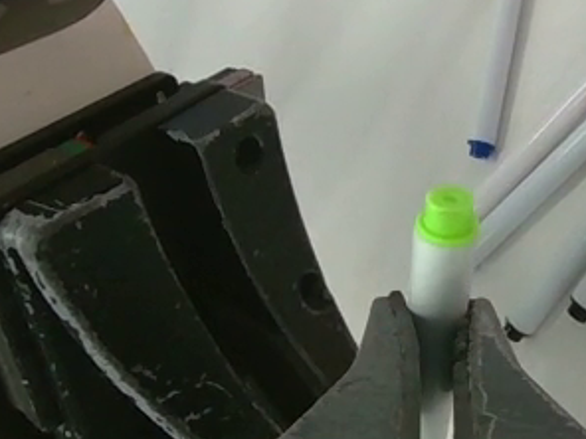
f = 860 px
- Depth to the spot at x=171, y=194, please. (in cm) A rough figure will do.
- approximately 18cm
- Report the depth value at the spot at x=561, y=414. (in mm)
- approximately 90mm
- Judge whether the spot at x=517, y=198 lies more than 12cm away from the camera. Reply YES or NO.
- YES
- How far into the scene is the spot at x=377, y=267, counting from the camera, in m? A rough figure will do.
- approximately 0.33m
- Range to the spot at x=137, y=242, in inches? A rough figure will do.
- approximately 6in
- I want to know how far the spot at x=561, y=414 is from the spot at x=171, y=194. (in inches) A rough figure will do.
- approximately 4in
